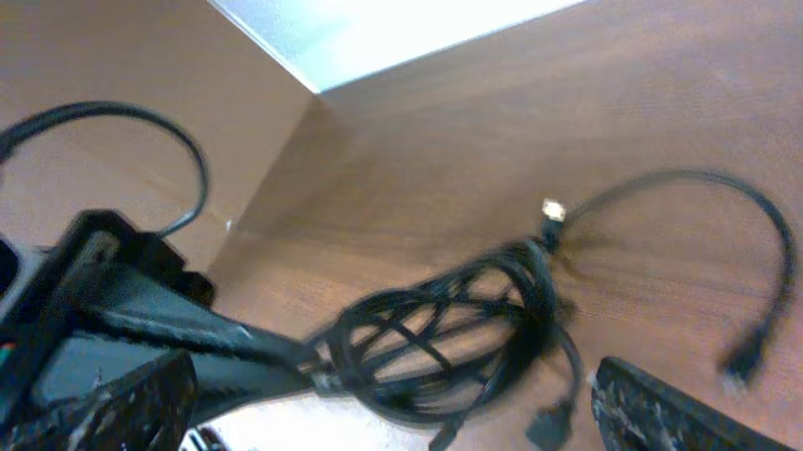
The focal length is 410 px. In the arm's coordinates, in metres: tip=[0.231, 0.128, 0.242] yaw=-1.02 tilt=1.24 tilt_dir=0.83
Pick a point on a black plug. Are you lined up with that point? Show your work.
Black plug: pixel (550, 426)
Where the gripper would land if lowered vertically: below the image
Error right in the image ≈ -0.058 m
Error up in the image ≈ 0.049 m
Image right, in the arm's axes = (cos(yaw), sin(yaw)) = (cos(-1.02), sin(-1.02)) = (0.523, -0.852)
Image up, in the arm's axes = (-sin(yaw), cos(yaw)) = (0.852, 0.523)
Move = error right × image right + error up × image up = -0.058 × (0.523, -0.852) + 0.049 × (0.852, 0.523) = (0.011, 0.075) m
Goal = tip + move = (0.231, 0.128) + (0.011, 0.075) = (0.242, 0.203) m
Distance to move = √(0.011² + 0.075²) = 0.076 m
Lined up (within 0.02 m)? 0.076 ≥ 0.02, so no
